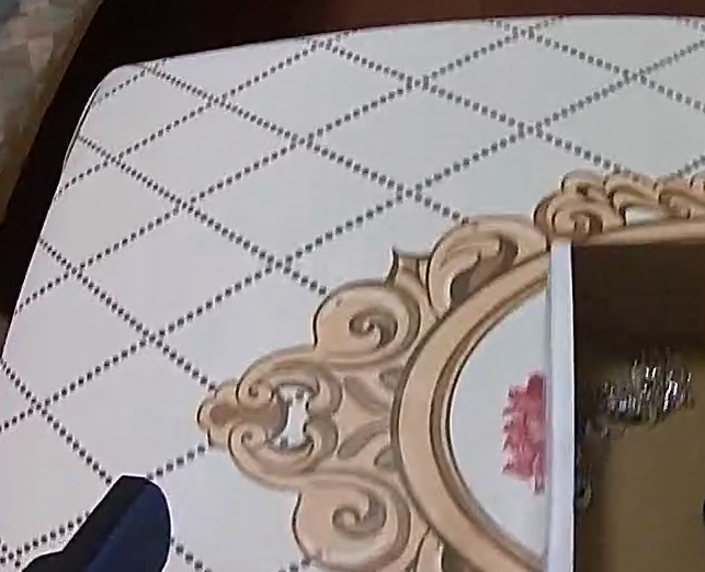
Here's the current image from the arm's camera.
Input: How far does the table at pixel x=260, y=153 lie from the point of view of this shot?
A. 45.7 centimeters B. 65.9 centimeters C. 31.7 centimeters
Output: C
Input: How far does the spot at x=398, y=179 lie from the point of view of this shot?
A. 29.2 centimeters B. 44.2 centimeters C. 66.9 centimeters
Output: A
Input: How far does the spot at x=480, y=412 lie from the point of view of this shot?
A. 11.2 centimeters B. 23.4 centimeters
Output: B
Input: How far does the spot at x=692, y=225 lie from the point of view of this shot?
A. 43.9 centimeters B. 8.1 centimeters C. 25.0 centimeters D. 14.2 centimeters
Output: C
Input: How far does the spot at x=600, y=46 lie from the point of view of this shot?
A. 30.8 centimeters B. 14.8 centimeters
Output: A
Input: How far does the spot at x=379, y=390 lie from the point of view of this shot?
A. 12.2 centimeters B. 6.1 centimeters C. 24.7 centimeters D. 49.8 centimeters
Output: C
